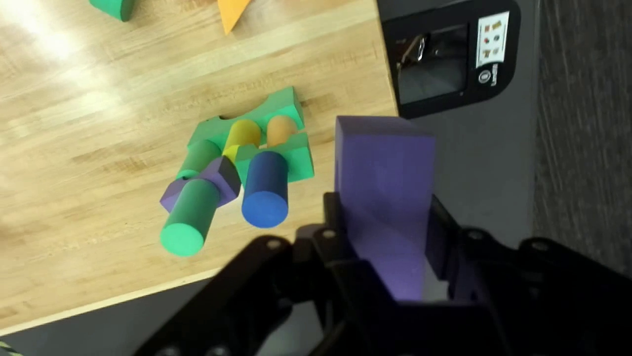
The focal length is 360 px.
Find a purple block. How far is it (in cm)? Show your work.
Position in the image: (385, 173)
Opposite edges: (343, 207), (428, 209)
Span in pixels = √((428 − 343)² + (209 − 207)²) = 85 px
True span ≈ 3.7 cm
Distance from the camera = focal length × true span / span in pixels = 360 × 3.7 / 85 = 15.7 cm
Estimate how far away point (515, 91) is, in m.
1.51
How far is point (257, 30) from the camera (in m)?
0.47
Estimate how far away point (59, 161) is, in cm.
55.5
